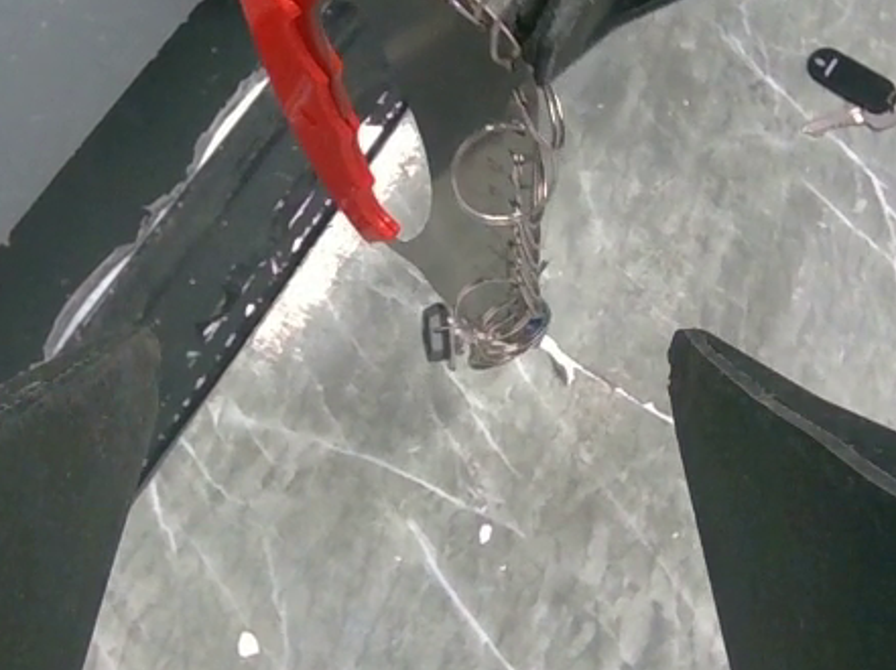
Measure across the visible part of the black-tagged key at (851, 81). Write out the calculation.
Actual span: about 4.9 cm
Edges: (809, 57), (894, 105)
Apparent span = sqrt((894 - 809)^2 + (105 - 57)^2) = 98 px
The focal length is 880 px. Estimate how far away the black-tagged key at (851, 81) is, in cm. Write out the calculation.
Depth = focal length * actual span / apparent span = 880 * 4.9 / 98 = 44.0 cm
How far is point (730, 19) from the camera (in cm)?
46.9
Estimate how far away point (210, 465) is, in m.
0.379
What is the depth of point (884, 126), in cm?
45.1
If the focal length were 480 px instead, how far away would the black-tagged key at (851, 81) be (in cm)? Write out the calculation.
Depth = focal length * actual span / apparent span = 480 * 4.9 / 98 = 24.0 cm
